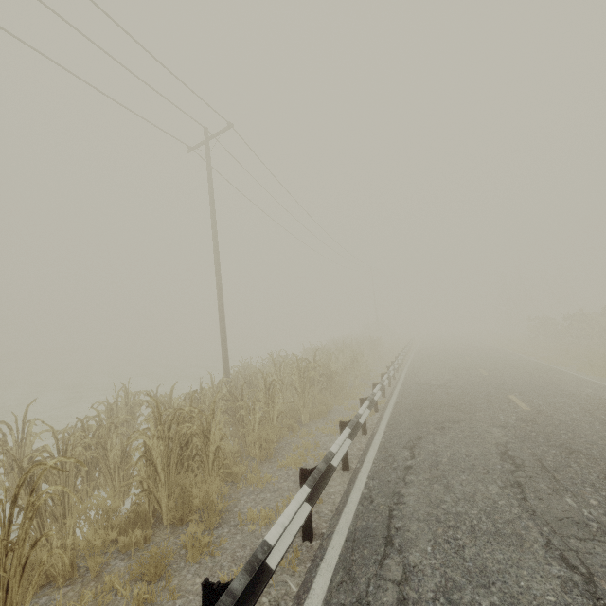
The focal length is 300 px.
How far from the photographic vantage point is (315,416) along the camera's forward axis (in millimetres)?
9336

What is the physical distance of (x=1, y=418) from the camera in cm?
1392

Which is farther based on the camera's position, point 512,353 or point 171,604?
point 512,353

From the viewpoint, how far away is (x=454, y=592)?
2.88 m

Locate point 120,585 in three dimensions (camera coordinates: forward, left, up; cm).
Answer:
(345, 207, -322)

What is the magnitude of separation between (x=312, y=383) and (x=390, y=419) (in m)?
3.38

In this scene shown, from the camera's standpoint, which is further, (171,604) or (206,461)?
(206,461)

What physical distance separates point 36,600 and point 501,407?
1001 centimetres

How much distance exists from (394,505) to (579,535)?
2.07m

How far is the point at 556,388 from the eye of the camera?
34.6 ft

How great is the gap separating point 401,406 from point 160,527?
732 centimetres

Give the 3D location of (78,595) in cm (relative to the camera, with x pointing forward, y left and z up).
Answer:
(336, 249, -323)

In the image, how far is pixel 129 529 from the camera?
408 cm

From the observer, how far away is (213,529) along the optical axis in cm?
434

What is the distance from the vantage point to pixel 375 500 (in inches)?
179

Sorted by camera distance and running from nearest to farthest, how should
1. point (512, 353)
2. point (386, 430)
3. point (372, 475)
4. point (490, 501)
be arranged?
1. point (490, 501)
2. point (372, 475)
3. point (386, 430)
4. point (512, 353)

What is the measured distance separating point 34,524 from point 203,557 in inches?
107

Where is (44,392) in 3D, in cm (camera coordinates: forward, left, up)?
(2098, 1787, -620)

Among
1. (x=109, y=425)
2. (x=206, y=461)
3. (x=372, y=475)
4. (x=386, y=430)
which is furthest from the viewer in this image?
(x=386, y=430)

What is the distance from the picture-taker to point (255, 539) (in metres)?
4.10

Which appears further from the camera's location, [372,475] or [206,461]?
[372,475]

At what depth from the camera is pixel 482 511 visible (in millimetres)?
4027

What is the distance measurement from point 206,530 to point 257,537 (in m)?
0.77
